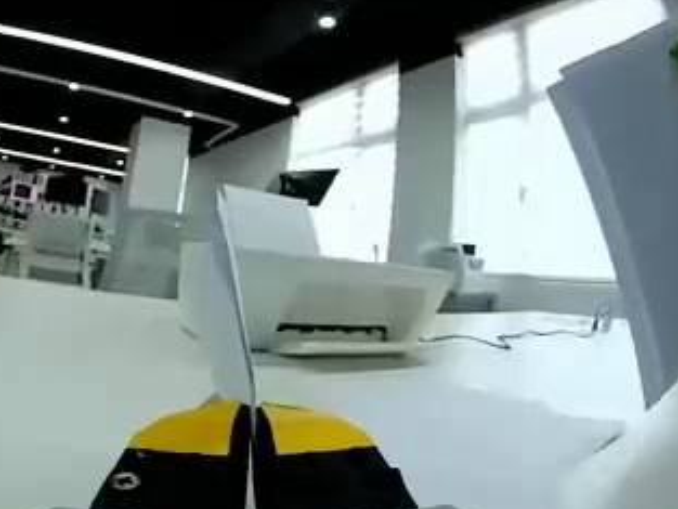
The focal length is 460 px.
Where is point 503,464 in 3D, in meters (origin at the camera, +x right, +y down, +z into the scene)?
(0.130, 0.159, 0.303)

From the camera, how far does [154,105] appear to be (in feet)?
16.283

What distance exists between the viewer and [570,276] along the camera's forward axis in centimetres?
244.9

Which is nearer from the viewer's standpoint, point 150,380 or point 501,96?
point 150,380

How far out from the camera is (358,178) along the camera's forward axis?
415.2 centimetres

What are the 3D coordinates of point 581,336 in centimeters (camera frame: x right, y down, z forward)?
(67.7, 24.2, 112.1)

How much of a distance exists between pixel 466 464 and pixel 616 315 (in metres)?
2.358

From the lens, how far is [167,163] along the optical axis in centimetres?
556.0

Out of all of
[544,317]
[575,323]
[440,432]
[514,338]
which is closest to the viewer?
[440,432]

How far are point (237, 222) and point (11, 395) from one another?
651 mm

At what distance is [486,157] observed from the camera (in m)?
3.029

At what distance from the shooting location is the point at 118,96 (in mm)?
4695

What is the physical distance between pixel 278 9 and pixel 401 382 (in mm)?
3550

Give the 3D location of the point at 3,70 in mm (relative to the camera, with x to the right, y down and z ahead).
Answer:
(-3781, -2047, 3851)

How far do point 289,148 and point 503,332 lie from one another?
4.371 metres

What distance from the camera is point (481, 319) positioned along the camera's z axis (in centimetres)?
151.4

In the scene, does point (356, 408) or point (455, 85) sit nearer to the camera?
point (356, 408)

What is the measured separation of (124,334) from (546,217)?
2.599 metres

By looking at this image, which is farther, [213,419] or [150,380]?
[150,380]

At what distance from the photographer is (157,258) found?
1.526 m

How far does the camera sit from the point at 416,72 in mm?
3564

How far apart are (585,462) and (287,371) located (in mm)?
363

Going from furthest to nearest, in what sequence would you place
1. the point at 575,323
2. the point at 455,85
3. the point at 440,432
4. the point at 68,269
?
the point at 455,85 → the point at 68,269 → the point at 575,323 → the point at 440,432
